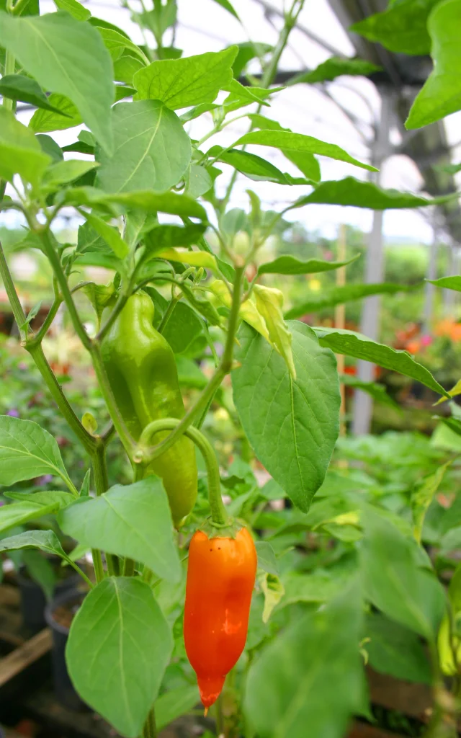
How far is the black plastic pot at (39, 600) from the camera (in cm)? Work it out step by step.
Edge pixels: (26, 568), (26, 632)
True size ~ 12.7 cm
Size in pixels = 632 - 568 = 64 px
Focal length ~ 580 px
Distance = focal length * true size / size in pixels = 580 * 12.7 / 64 = 115.1 cm
